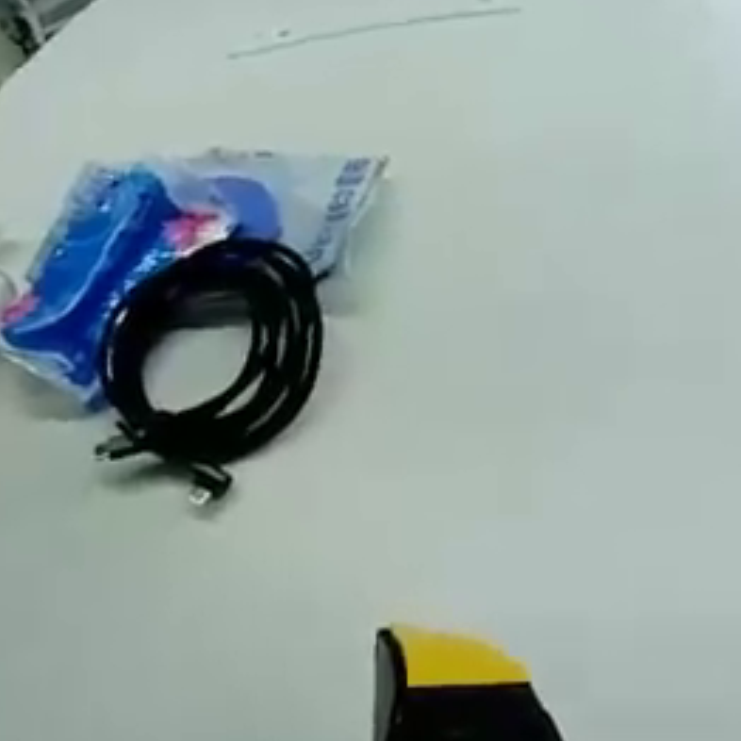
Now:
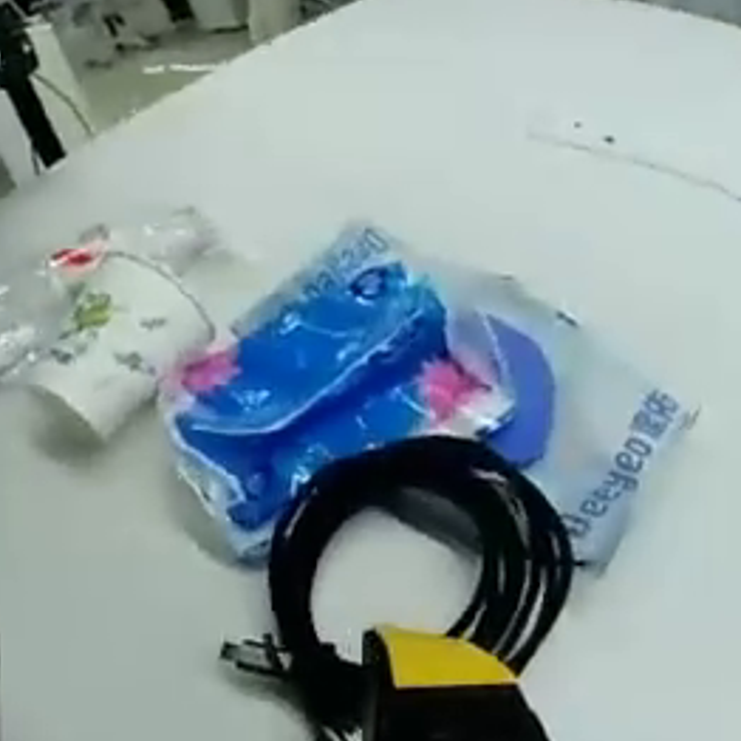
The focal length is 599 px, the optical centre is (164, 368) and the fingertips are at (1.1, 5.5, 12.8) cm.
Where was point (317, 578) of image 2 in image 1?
[144, 381]
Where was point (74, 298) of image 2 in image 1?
out of view
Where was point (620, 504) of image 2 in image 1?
[340, 229]
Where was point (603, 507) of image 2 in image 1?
[329, 236]
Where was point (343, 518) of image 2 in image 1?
[151, 344]
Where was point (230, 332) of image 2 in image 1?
[25, 280]
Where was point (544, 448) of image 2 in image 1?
[279, 227]
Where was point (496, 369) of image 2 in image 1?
[219, 204]
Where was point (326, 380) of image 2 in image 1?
[95, 262]
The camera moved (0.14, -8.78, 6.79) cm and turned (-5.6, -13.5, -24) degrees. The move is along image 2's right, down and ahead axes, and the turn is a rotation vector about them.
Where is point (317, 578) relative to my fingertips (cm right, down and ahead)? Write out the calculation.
In image 1: (144, 381)
Lens distortion: noticeable, but triangulation still works here
Corrected for the turn = (144, 381) rotated by (5.6, 13.5, 24) degrees = (292, 344)
Parallax in y = 344 − 578 = -234 px
Pixels from centre = 344 − 368 = -24 px
Depth = (focal length × move down − pixels from centre × move ahead) / parallax = (599 × (-8.78) − (-24) × 6.79) / (-234) = (-5259.22 − (-162.96)) / (-234) = -5096.26 / (-234) = 21.8 cm
Right of the camera ≈ 6.0 cm
Down from the camera ≈ 8.2 cm
Offset = (right, down, depth) − fingertips = (6.0, 8.2, 21.8) − (1.1, 5.5, 12.8) = (4.9, 2.7, 9.0) cm
Between the fingers? no
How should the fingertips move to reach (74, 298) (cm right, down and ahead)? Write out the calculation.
In image 1: out of view, so can't triangulate
Estimated depth ≈ 32.8 cm
Right of the camera = (x − centre x) × depth / focal length = (74 − 164) × 32.8 / 599 = -4.9 cm
Down from the camera = (y − centre y) × depth / focal length = (298 − 368) × 32.8 / 599 = -3.8 cm
Offset = (right, down, depth) − fingertips = (-4.9, -3.8, 32.8) − (1.1, 5.5, 12.8) = (-6.0, -9.3, 20.0) cm
Between the fingers? no
